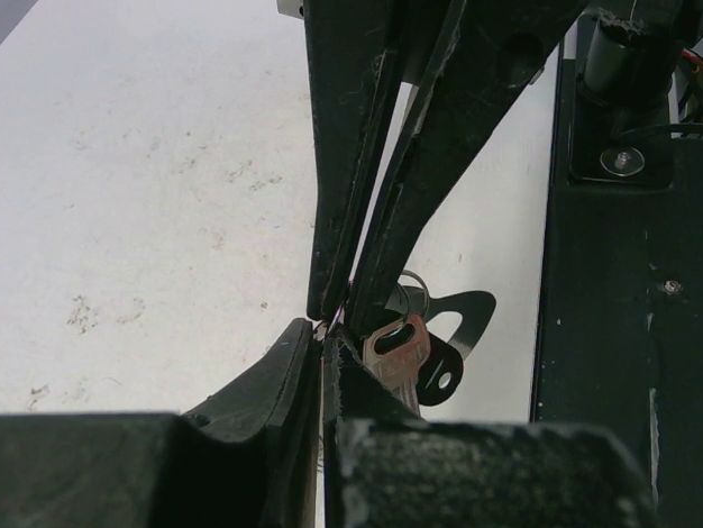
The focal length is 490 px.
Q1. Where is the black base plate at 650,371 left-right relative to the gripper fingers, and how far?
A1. right 0.196 m

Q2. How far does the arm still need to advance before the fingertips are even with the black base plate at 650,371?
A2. 0.062 m

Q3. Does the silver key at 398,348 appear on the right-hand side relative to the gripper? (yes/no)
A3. yes

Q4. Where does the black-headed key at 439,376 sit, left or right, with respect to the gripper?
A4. right

